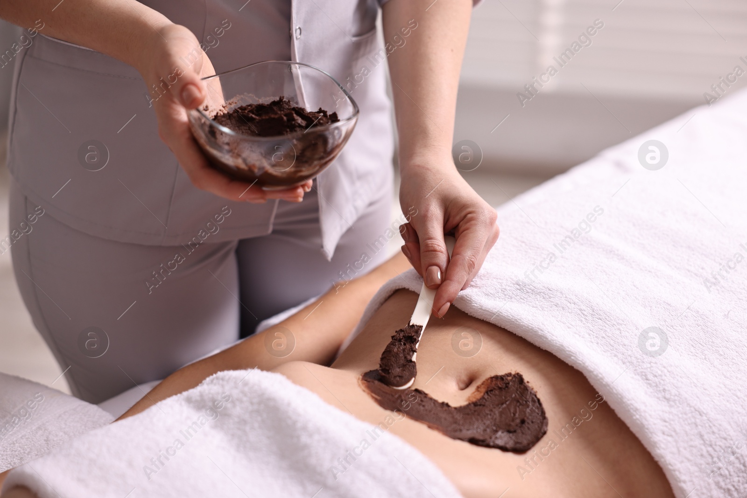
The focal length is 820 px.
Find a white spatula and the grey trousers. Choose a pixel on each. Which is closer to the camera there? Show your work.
White spatula: at (426, 305), depth ≈ 70.7 cm
Grey trousers: at (171, 290), depth ≈ 81.7 cm
Comparison: 70.7 < 81.7
Closer to the camera: white spatula
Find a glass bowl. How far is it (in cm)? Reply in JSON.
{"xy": [274, 149], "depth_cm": 59.7}
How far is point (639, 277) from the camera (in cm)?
74.7
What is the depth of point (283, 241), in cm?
87.0
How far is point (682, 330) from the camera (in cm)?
69.8
